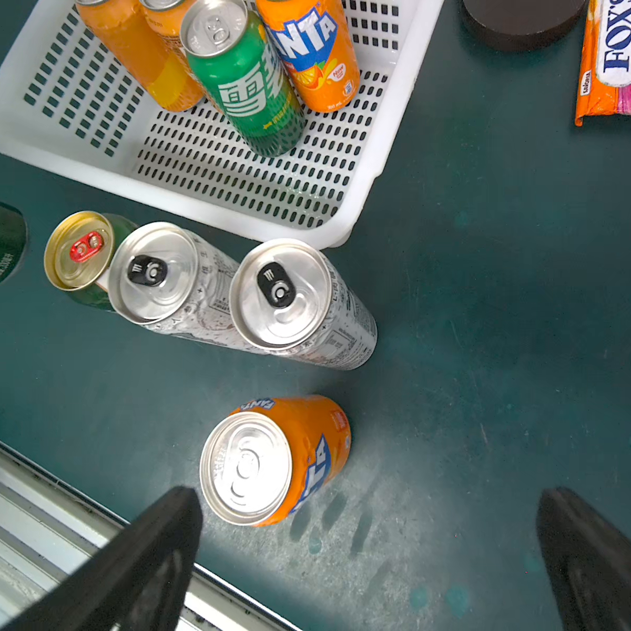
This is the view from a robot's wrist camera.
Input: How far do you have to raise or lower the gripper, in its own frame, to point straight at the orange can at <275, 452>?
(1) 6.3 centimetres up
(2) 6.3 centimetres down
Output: (2)
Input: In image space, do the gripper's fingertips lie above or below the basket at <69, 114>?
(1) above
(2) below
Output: (2)
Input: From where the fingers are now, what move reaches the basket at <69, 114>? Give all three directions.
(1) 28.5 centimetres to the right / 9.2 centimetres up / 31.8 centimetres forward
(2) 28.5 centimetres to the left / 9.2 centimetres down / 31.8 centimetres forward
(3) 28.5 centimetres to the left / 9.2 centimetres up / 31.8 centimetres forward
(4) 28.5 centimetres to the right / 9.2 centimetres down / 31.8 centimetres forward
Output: (3)
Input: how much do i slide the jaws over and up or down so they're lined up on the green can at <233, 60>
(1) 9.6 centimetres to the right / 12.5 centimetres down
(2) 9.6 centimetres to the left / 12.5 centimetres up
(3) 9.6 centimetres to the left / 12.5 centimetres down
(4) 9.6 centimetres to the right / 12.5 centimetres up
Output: (2)
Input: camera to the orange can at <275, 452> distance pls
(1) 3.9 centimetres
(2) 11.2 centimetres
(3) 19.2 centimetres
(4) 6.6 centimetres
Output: (3)
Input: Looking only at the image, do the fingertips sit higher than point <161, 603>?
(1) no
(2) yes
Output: (2)
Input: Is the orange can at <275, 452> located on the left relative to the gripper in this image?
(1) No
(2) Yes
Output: (2)
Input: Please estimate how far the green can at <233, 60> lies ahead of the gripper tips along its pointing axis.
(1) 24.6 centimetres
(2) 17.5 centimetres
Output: (1)
